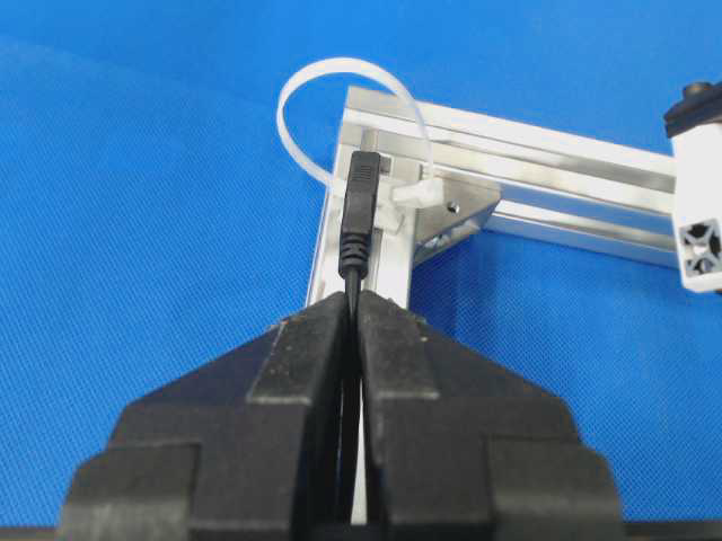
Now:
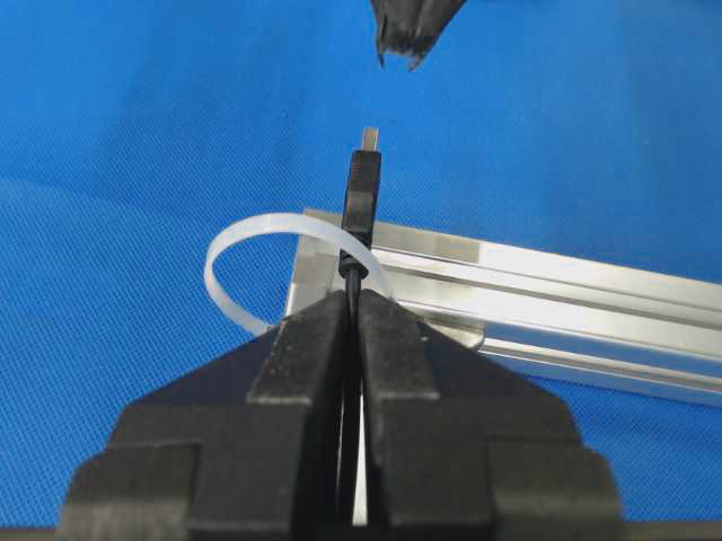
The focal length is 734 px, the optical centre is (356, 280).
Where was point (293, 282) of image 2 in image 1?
[340, 143]
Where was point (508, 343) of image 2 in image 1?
[520, 207]
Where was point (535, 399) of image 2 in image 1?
on the gripper
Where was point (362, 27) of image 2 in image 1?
out of view
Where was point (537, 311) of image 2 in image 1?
[547, 177]
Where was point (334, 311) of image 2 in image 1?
on the gripper
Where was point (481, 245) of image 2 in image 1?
[499, 121]
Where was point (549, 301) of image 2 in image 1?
[558, 170]
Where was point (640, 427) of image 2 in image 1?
[633, 288]
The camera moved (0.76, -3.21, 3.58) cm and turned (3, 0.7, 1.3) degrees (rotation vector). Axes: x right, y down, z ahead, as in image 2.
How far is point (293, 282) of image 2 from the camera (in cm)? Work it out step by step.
Same point in image 1: (340, 143)
Lens distortion: small
Without the rotation = (340, 143) rotated by (-3, -0.7, -1.3) degrees = (329, 183)
Disparity in y = 183 - 282 = -99 px
Pixels from centre = 183 - 280 = -97 px
Depth = (focal length * move down - pixels from centre * move ahead) / disparity = (734 * (-3.21) - (-97) * 3.58) / (-99) = (-2356.14 - (-347.26)) / (-99) = -2008.88 / (-99) = 20.3 cm
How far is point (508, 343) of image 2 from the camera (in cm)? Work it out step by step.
Same point in image 1: (520, 207)
Lens distortion: small
Without the rotation = (520, 207) rotated by (-3, -0.7, -1.3) degrees = (509, 242)
Disparity in y = 242 - 343 = -101 px
Pixels from centre = 242 - 280 = -38 px
Depth = (focal length * move down - pixels from centre * move ahead) / disparity = (734 * (-3.21) - (-38) * 3.58) / (-101) = (-2356.14 - (-136.04)) / (-101) = -2220.1 / (-101) = 22.0 cm
